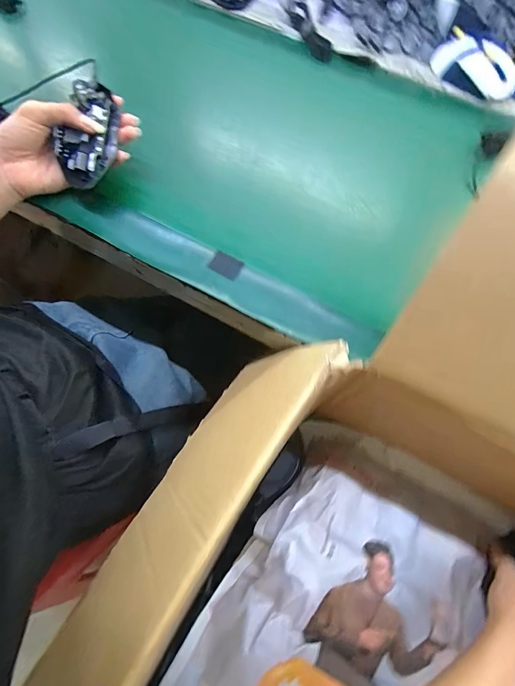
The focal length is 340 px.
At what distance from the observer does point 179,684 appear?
0.37 meters

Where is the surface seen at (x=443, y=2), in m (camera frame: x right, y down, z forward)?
(0.269, -0.492, 0.492)

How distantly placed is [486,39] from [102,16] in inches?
24.57

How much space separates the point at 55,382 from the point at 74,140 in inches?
10.41

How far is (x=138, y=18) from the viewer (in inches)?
23.27

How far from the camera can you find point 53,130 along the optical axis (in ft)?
1.17

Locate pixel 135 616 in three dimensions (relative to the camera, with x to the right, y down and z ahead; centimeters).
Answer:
(-8.4, 19.0, 23.5)

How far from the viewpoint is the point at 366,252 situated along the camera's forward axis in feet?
2.11

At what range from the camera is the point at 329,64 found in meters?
0.50

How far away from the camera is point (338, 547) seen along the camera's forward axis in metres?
0.40

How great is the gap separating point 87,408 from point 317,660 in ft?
1.27

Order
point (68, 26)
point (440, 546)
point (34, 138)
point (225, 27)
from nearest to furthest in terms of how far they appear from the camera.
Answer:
point (34, 138), point (440, 546), point (225, 27), point (68, 26)

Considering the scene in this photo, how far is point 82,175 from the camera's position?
37.6cm

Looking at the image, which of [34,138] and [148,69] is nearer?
[34,138]

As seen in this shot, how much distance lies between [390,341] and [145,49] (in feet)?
2.32

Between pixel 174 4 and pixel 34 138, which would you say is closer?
pixel 34 138

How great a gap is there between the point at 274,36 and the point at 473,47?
0.28 metres

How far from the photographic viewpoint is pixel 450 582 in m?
0.40

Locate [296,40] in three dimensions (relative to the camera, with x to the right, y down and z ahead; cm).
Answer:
(5.9, -45.8, 52.1)

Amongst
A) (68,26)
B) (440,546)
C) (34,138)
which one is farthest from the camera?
(68,26)

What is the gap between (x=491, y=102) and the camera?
1.552ft

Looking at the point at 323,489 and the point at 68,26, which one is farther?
the point at 68,26

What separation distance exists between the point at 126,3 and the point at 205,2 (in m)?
0.14
